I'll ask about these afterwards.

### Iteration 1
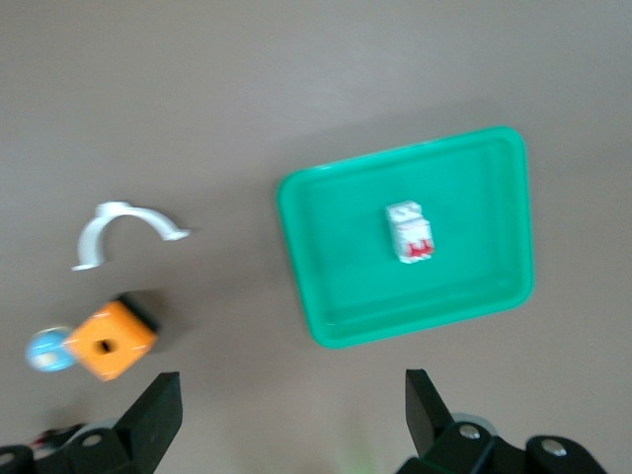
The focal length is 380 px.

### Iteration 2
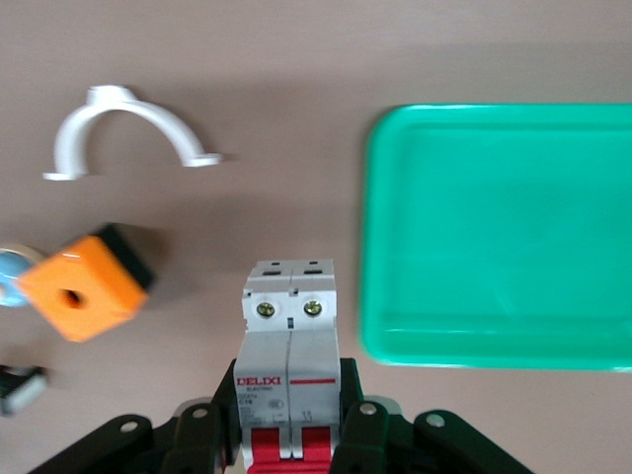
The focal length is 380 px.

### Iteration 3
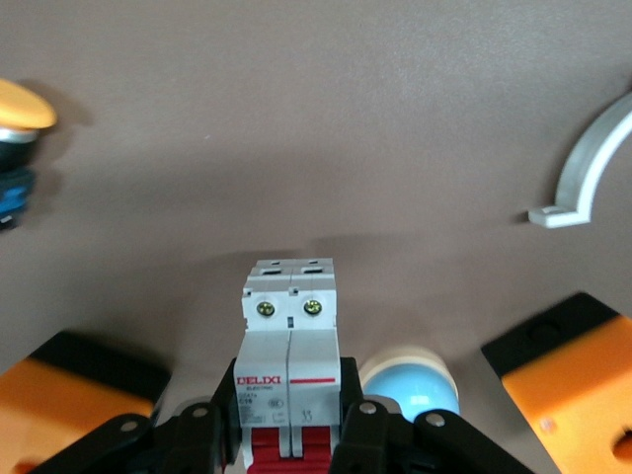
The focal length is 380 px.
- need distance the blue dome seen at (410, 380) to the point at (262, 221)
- Roughly 12.2 cm.
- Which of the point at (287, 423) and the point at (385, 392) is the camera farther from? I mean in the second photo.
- The point at (385, 392), it's more distant.
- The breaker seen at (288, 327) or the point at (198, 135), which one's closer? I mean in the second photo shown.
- The breaker seen at (288, 327) is nearer the lens.
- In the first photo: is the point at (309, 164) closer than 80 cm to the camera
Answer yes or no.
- yes
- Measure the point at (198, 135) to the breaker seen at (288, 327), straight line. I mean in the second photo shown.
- Estimated: 24.2 cm.
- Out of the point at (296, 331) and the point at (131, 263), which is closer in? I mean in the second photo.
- Should be the point at (296, 331).
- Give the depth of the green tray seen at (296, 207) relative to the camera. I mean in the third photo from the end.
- 51.7 cm from the camera.
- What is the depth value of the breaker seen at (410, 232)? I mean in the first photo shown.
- Estimated at 48.3 cm.
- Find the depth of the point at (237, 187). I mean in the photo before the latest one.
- Its depth is about 35.5 cm.
